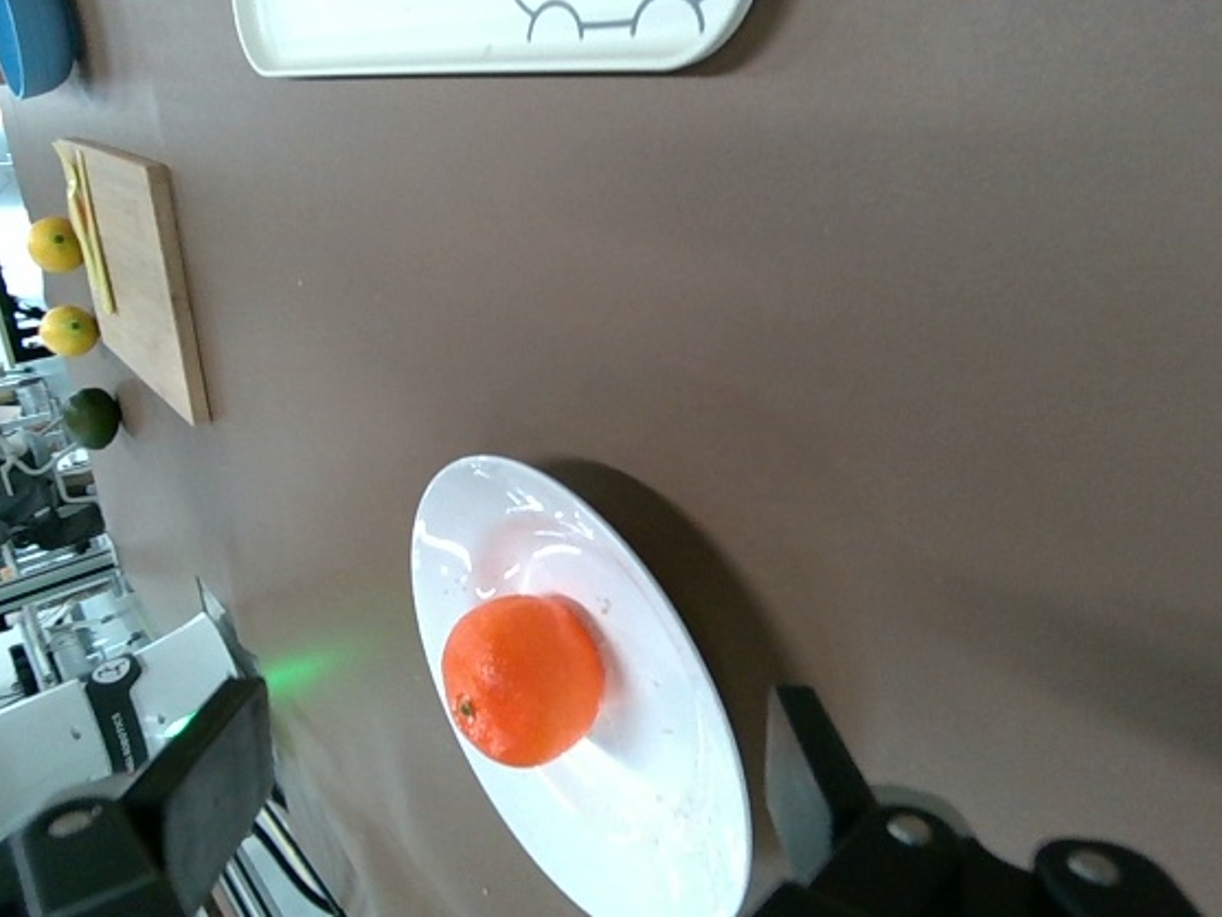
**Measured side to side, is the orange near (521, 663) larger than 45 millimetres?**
Yes.

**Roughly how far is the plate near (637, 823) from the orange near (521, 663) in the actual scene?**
From the plate near (637, 823) to the orange near (521, 663) it is 101 millimetres.

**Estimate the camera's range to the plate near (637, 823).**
The range from the camera to the plate near (637, 823) is 385 millimetres.

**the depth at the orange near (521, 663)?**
Relative to the camera, the orange near (521, 663) sits at a depth of 357 millimetres.

